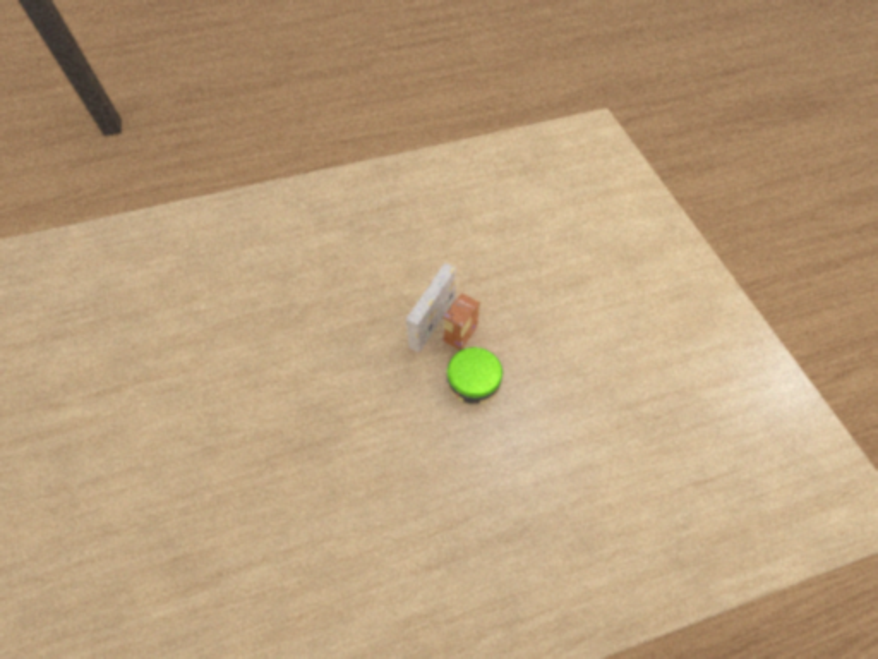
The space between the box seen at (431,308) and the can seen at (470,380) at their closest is 2.2 inches.
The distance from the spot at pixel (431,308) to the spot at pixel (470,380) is 4.9 inches.
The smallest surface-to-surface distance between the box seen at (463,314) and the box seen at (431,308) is 0.9 inches.
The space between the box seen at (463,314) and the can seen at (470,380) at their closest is 0.5 inches.
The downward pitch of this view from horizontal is 58 deg.
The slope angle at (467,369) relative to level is 0 deg.
